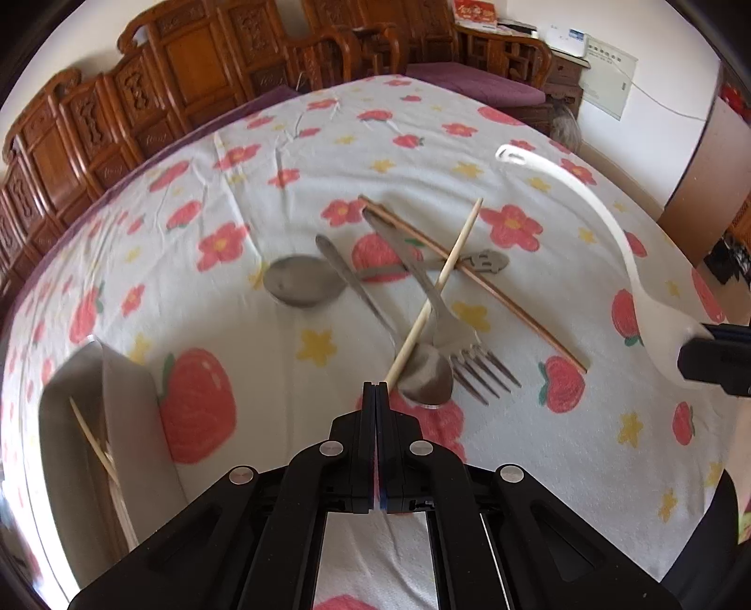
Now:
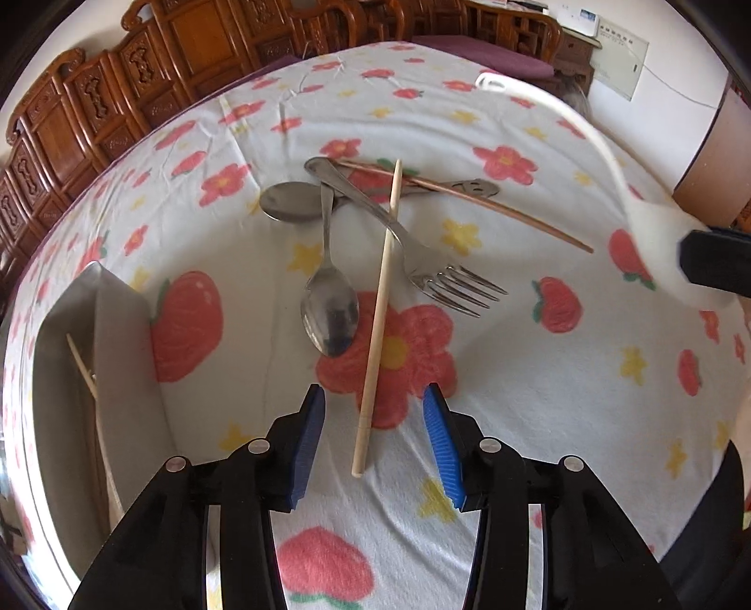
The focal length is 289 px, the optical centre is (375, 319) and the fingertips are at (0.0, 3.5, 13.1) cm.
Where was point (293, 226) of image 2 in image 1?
[300, 311]
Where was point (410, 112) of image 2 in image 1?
[412, 166]
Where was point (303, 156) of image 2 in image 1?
[304, 220]
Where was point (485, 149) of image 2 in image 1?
[491, 211]
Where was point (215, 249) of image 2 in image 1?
[218, 326]
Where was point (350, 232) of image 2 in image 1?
[360, 317]
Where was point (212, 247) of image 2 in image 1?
[215, 323]
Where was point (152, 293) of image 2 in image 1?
[156, 367]
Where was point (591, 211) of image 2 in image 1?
[596, 272]
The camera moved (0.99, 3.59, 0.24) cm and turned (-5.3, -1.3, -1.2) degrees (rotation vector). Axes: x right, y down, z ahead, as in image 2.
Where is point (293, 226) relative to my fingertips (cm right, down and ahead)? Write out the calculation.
Match in image 1: (300, 311)
Lens distortion: too large to triangulate
Estimated depth ≈ 17.9 cm
Right of the camera ≈ -5.4 cm
Down from the camera ≈ -6.1 cm
From the fingertips = (right, down, depth) − fingertips = (-5.4, -6.1, 17.9) − (0.0, 3.5, 13.1) = (-5.4, -9.6, 4.8) cm
Between the fingers? no
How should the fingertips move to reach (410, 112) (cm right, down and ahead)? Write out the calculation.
Match in image 1: (412, 166)
Lens distortion: too large to triangulate
Estimated depth ≈ 23.3 cm
Right of the camera ≈ 3.5 cm
Down from the camera ≈ -20.6 cm
From the fingertips = (right, down, depth) − fingertips = (3.5, -20.6, 23.3) − (0.0, 3.5, 13.1) = (3.5, -24.1, 10.2) cm
Between the fingers? no
